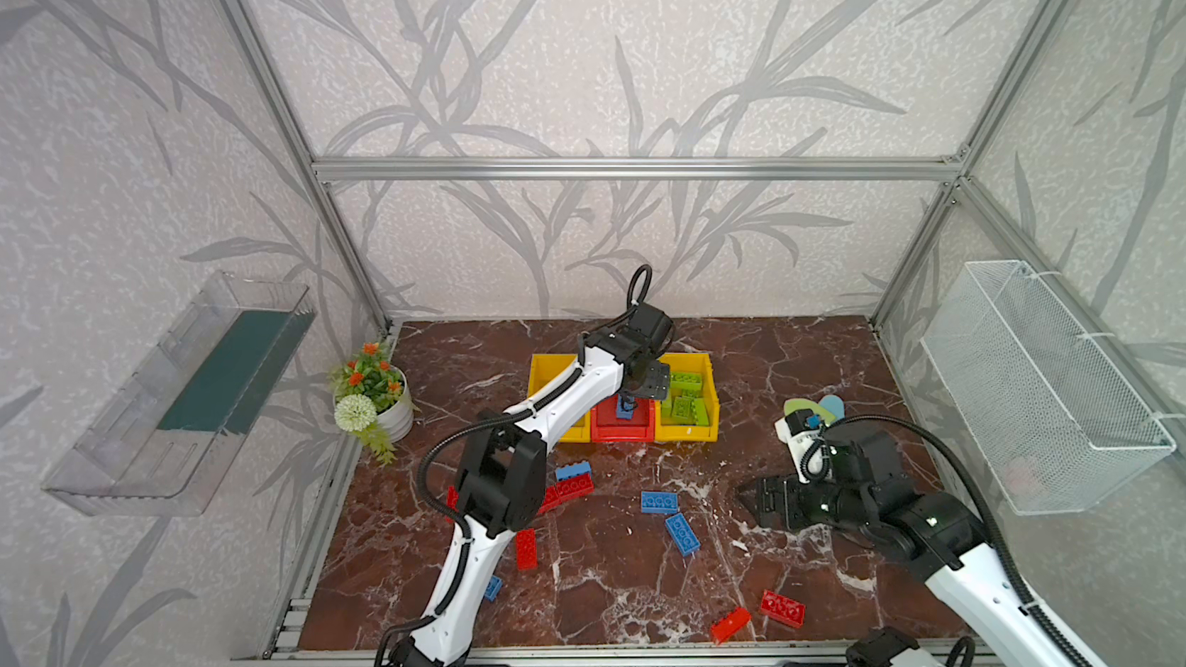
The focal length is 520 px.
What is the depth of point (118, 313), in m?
0.609
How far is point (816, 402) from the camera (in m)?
1.071
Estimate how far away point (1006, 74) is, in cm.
83.9
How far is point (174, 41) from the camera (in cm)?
68.6
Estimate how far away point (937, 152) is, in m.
0.956
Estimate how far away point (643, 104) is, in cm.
89.7
